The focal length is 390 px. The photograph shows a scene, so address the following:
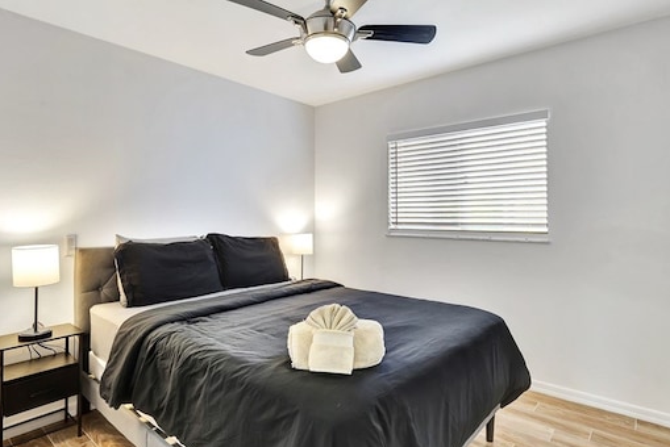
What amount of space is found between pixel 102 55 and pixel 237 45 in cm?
97

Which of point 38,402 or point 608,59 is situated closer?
point 38,402

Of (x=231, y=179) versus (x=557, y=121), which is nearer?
(x=557, y=121)

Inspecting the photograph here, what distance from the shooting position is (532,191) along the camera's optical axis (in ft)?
9.78

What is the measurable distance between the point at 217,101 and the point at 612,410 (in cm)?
392

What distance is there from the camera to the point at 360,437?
117 centimetres

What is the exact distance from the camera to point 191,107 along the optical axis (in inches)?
131

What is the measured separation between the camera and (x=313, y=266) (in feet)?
14.9

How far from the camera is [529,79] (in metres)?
2.98

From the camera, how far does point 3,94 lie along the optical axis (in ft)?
7.67

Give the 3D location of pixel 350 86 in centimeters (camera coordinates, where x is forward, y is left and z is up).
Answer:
(381, -16, 137)

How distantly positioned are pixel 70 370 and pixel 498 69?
370 centimetres

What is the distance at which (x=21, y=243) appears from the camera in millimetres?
2411

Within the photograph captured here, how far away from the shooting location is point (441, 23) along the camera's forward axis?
254 centimetres

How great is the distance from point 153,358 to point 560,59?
3297 mm

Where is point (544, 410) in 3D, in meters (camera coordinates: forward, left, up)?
(2.70, -1.45, -1.30)

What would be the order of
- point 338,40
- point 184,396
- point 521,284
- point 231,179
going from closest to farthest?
1. point 184,396
2. point 338,40
3. point 521,284
4. point 231,179

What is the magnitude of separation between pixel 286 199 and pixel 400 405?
3.11m

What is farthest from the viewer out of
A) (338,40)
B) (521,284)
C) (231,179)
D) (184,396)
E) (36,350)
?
(231,179)

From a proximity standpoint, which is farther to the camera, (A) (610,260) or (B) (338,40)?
(A) (610,260)

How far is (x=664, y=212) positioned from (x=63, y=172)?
394 cm

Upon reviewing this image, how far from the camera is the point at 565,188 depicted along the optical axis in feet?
9.28

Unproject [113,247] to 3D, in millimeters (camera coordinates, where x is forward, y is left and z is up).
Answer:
(2736, 1568, -171)
